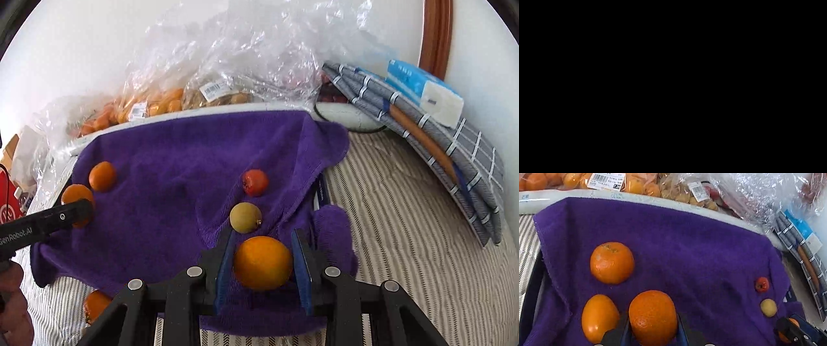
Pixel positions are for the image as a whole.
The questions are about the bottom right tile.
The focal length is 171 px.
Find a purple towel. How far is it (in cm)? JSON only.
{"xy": [684, 247], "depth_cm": 21.4}
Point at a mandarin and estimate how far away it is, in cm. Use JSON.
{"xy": [612, 262], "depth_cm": 14.4}
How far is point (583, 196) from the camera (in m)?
0.179
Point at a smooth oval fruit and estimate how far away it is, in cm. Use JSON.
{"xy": [599, 319], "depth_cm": 11.6}
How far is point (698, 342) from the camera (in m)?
0.085
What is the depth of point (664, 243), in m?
0.206
